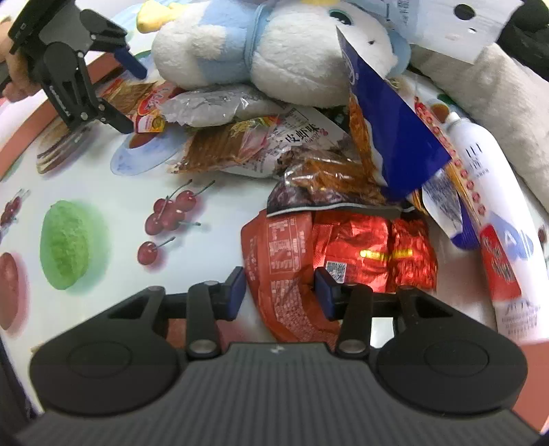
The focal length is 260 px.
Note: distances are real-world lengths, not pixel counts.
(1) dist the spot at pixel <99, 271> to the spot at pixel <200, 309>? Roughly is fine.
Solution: 6 inches
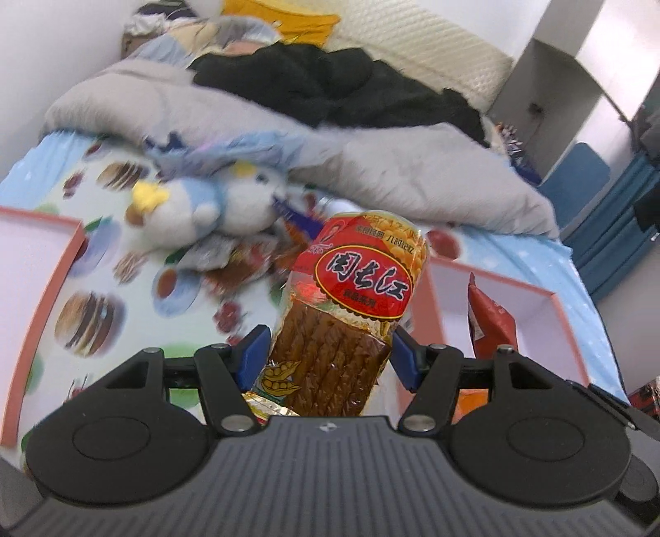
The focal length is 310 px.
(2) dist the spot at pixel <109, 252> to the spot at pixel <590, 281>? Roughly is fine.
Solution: 109 inches
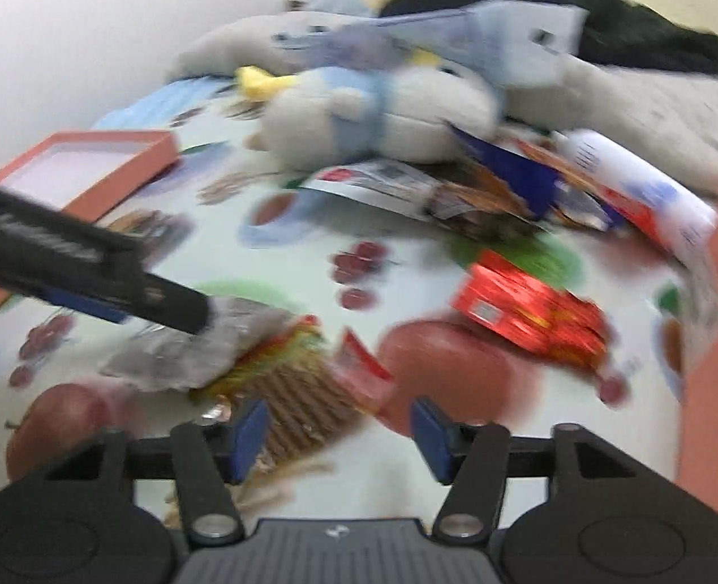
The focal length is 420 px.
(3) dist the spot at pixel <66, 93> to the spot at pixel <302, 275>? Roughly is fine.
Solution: 43 inches
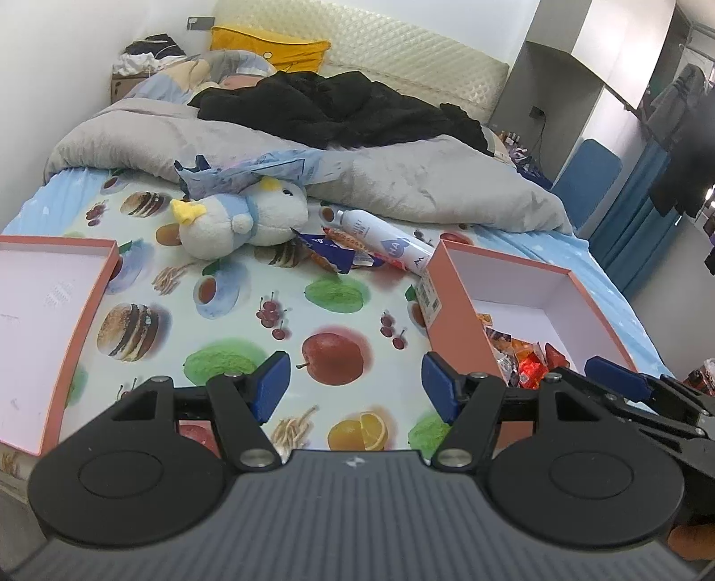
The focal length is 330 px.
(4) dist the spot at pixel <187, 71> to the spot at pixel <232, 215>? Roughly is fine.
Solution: 43 inches
